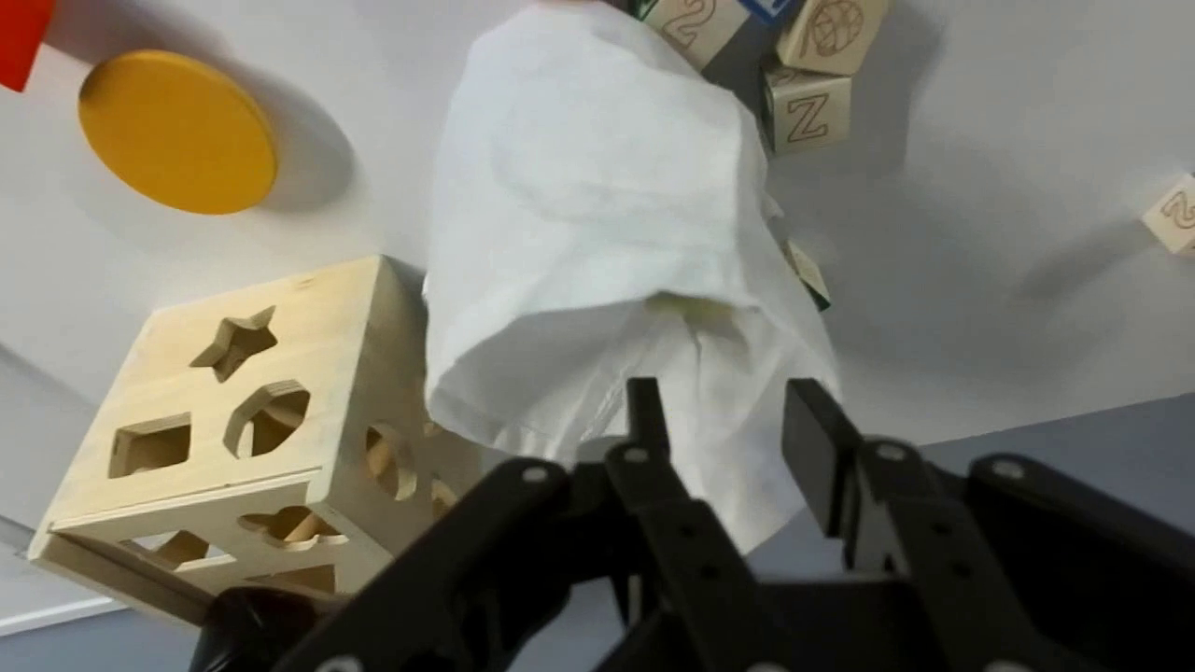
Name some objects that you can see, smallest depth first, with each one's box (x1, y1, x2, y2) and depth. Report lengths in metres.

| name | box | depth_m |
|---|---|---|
| wooden alphabet block | [777, 0, 889, 76] | 0.247 |
| wooden alphabet block | [763, 63, 851, 154] | 0.270 |
| yellow round disc | [78, 50, 277, 215] | 0.276 |
| wooden shape sorter box | [30, 257, 481, 623] | 0.321 |
| wooden alphabet block | [782, 239, 832, 312] | 0.358 |

